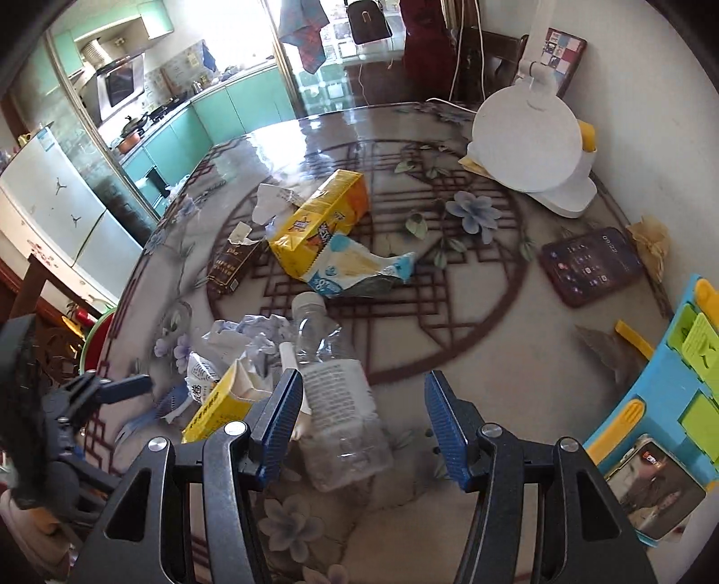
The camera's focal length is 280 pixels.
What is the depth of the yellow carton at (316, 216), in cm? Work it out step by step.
Physical size ≈ 4.7 cm
Edge pixels: (303, 203), (334, 233)
Size in pixels = √((334 - 303)² + (233 - 203)²) = 43 px
Distance = focal length · physical size / size in pixels = 280 · 4.7 / 43 = 30.6 cm
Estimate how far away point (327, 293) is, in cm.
26.4
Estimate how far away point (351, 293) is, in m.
0.265
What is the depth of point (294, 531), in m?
0.176
